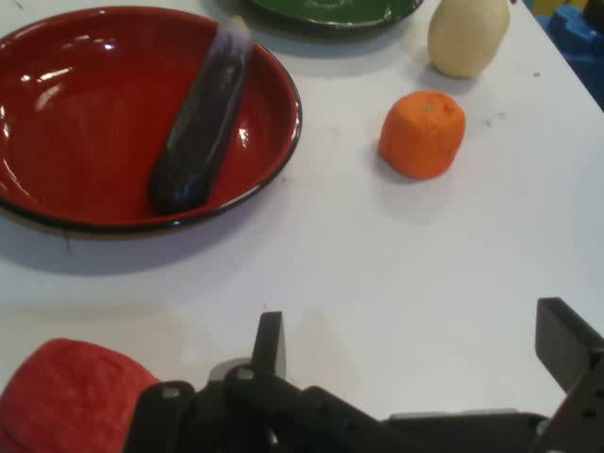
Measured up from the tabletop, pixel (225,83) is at 5.1cm.
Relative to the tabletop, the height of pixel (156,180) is 3.2cm.
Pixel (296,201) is 0.0cm above the tabletop.
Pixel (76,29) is 2.4cm above the tabletop.
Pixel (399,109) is 4.5cm above the tabletop.
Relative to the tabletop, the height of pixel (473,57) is 3.3cm.
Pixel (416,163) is 1.7cm above the tabletop.
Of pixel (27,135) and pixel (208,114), pixel (208,114) is higher.
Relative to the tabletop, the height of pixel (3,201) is 3.4cm.
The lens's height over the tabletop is 31.1cm.
